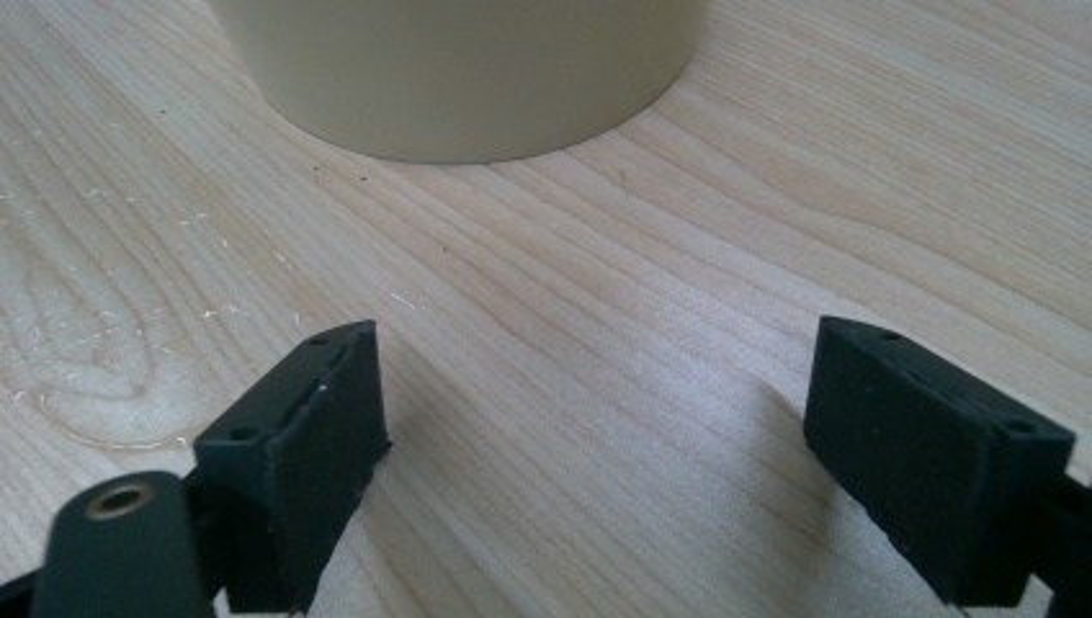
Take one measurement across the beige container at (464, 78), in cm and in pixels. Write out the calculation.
Physical size ≈ 10.3 cm
Edge pixels: (256, 82), (673, 82)
Size in the image = 673 − 256 = 417 px
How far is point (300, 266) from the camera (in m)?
0.121
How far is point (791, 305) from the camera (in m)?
0.116
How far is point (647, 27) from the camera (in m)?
0.120
